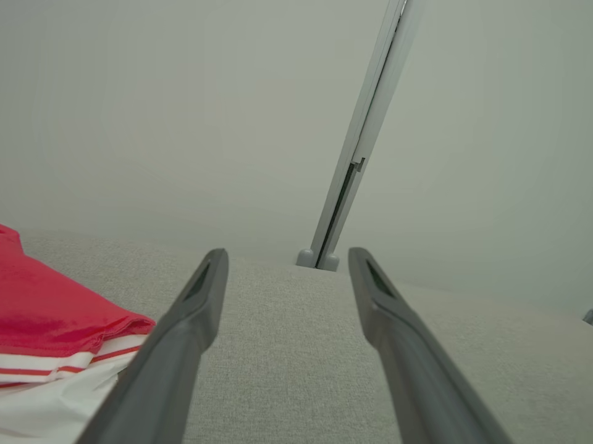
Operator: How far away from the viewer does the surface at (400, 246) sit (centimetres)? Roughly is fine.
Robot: 83cm
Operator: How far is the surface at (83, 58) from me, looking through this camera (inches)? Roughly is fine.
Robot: 22in
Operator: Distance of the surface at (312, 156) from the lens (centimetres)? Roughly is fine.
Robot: 70cm
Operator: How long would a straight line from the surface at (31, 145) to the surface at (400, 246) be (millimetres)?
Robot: 890mm
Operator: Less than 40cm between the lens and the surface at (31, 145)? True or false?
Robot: False
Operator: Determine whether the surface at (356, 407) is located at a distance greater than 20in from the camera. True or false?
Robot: False
